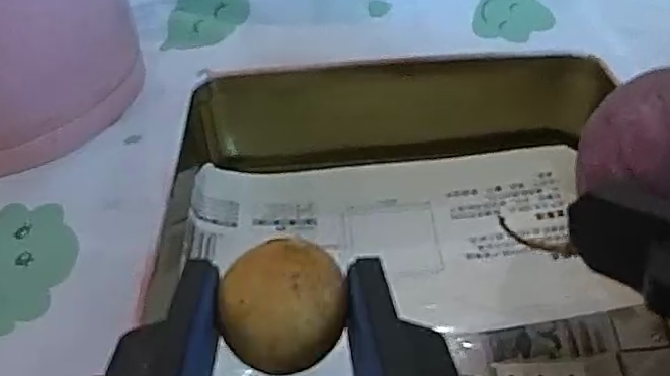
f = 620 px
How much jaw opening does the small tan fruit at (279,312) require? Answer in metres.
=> 0.023
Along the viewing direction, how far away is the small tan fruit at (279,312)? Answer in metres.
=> 0.103
